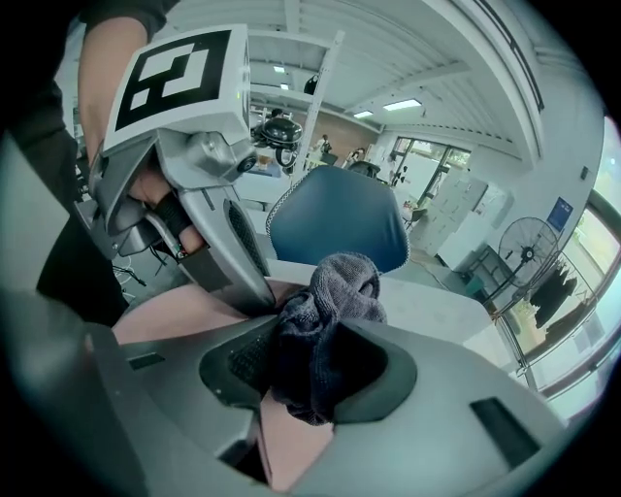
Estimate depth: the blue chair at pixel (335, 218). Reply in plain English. 41.6 centimeters, roughly.
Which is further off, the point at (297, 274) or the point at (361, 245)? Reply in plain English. The point at (361, 245) is further away.
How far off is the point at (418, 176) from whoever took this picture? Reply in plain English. Depth: 345.7 centimeters.
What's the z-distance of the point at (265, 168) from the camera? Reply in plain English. 149.7 centimeters, roughly.
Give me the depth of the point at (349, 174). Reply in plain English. Looks like 40.2 centimeters.
